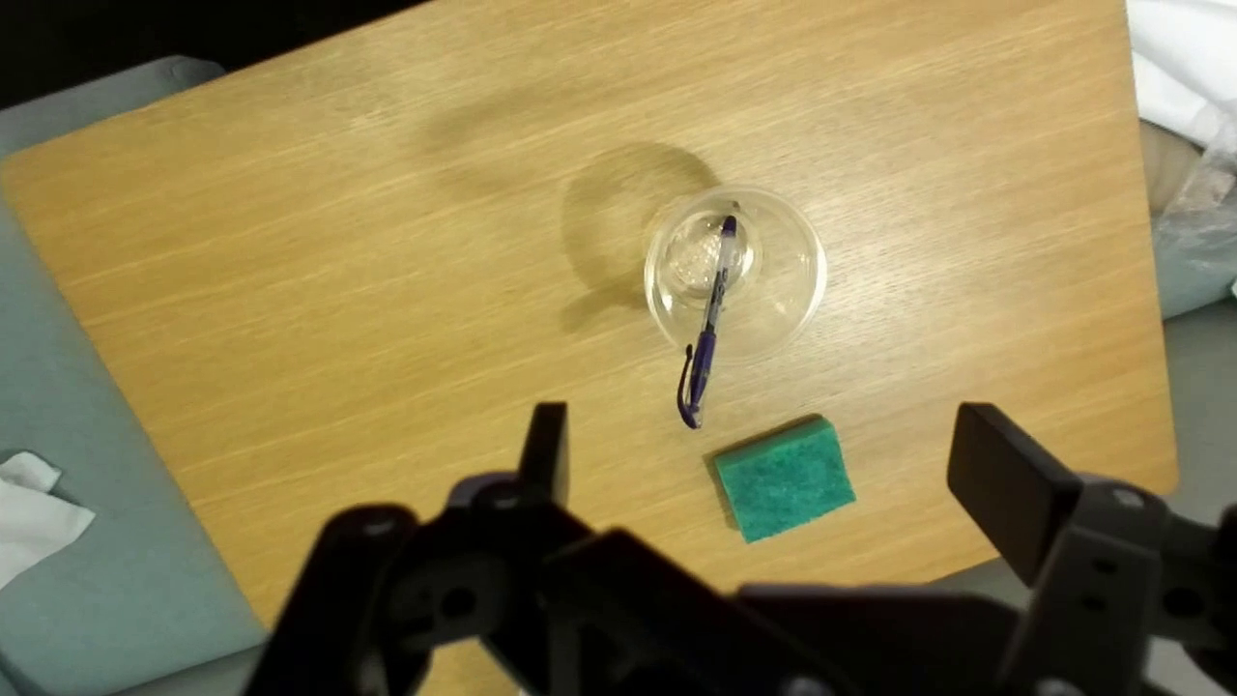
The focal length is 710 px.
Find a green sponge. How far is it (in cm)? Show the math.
Pixel: (787, 486)
Edge pixels: (726, 502), (842, 455)
Span in pixels = sqrt((842 - 726)^2 + (502 - 455)^2) = 125 px
Actual span ≈ 8.3 cm
Depth = focal length * actual span / span in pixels = 710 * 8.3 / 125 = 47.1 cm
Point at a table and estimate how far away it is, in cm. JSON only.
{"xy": [387, 291], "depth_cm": 41.9}
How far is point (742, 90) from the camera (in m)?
0.406
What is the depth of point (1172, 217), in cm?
75.6
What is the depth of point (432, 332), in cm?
42.9
